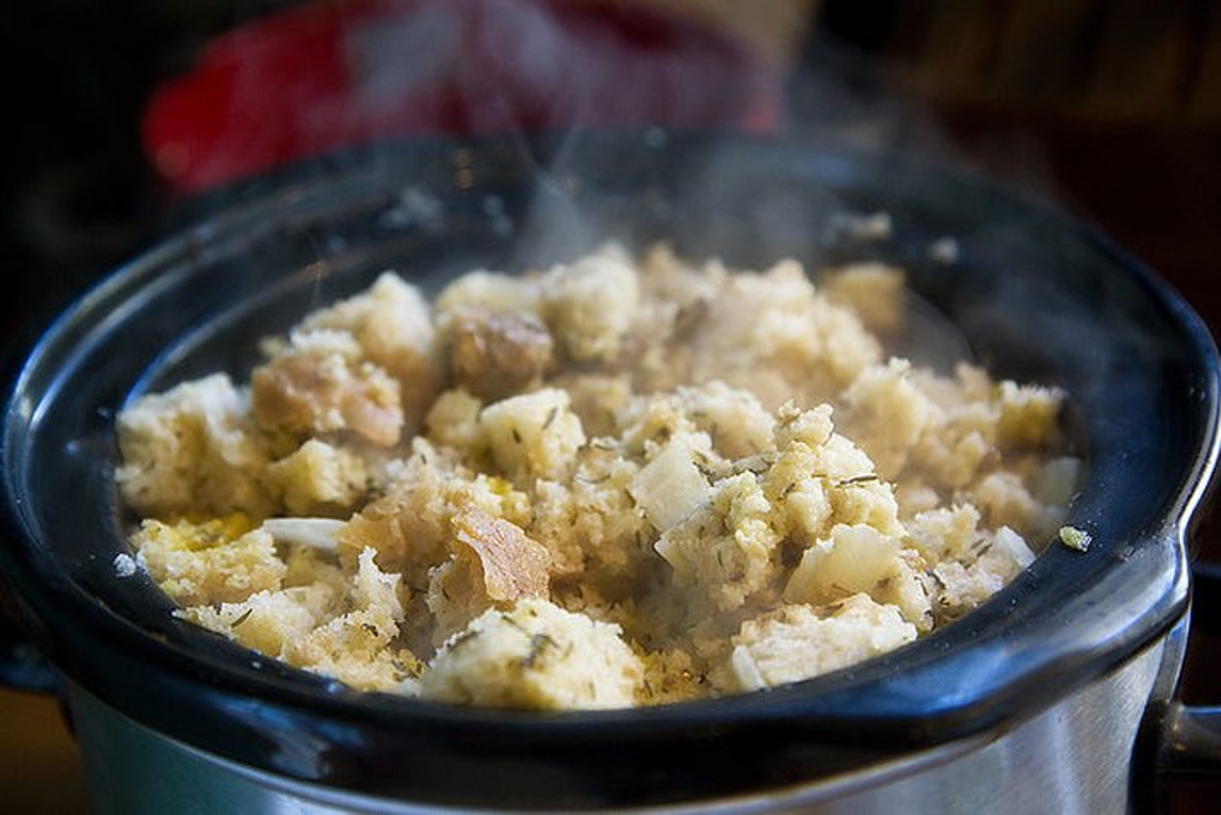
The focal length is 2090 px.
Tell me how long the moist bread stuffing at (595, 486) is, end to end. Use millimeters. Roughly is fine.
242 mm

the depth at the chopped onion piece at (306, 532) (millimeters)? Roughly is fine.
530 mm

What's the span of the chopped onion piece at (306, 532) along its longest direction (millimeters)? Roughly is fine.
20 mm

